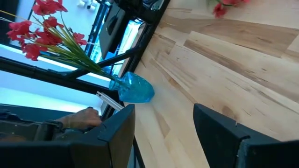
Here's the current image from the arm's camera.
**Question:** Tell me the distance from the camera to point 29,29.
**Answer:** roughly 27.5 centimetres

**Question:** I want the one farther from the camera, the blue vase at 133,87 or point 253,83.
**Answer:** the blue vase at 133,87

**Question:** What is the depth value of point 147,122?
**Answer:** roughly 44.8 centimetres

**Question:** I'm wondering how far point 253,83 is from the blue vase at 133,87.
**Answer:** roughly 28.0 centimetres

**Question:** depth of point 136,148
**Answer:** roughly 45.2 centimetres

**Question:** Of the two, point 40,110 and point 208,75, which one is farther back?
**Answer:** point 40,110

